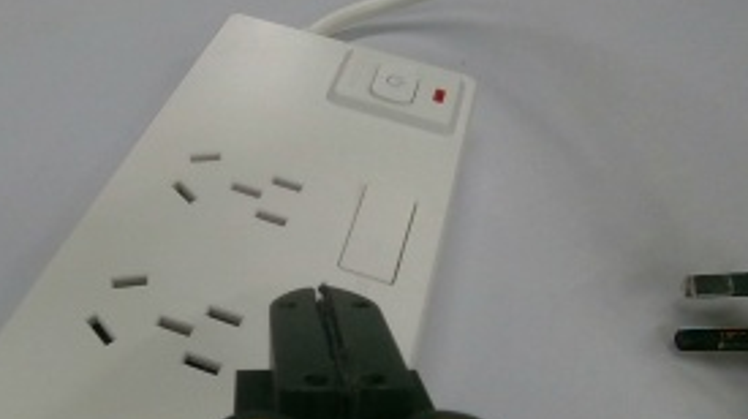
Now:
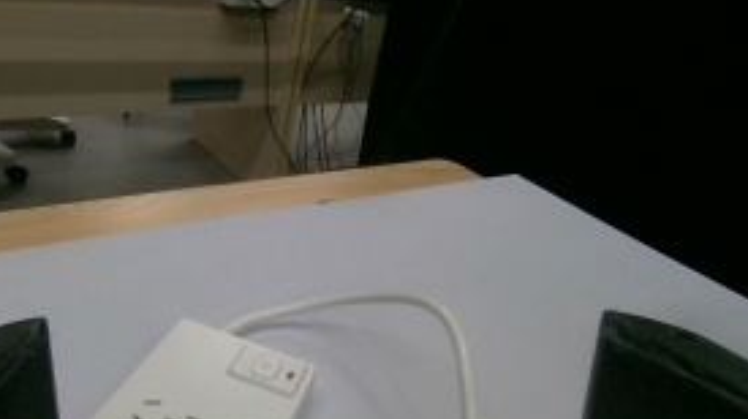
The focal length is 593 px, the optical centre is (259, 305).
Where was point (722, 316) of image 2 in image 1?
out of view
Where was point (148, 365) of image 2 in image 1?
[186, 95]
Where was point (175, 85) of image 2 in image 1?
out of view
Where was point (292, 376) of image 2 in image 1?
[443, 97]
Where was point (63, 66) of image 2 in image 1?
out of view
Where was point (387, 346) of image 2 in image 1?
[559, 52]
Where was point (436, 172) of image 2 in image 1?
out of view
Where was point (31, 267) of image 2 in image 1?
out of view
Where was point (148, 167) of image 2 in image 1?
out of view
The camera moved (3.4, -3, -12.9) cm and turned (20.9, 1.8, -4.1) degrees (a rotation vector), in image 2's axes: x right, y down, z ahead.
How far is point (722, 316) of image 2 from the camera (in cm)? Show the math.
Match in image 1: out of view, so can't triangulate
Estimated depth ~ 48.9 cm
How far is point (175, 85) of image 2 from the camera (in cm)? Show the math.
Match in image 1: out of view, so can't triangulate
Estimated depth ~ 152.6 cm
